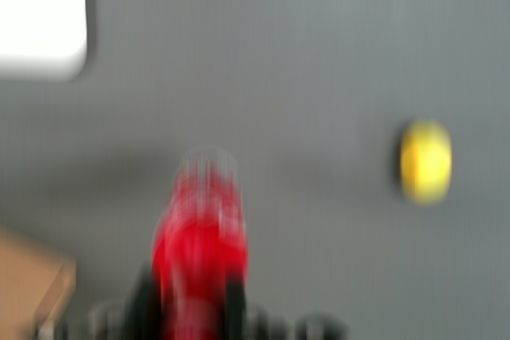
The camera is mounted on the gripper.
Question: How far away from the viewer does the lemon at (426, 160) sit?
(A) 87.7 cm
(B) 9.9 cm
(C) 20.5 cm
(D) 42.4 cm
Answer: D

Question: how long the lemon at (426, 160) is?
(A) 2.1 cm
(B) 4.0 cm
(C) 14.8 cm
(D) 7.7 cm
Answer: D

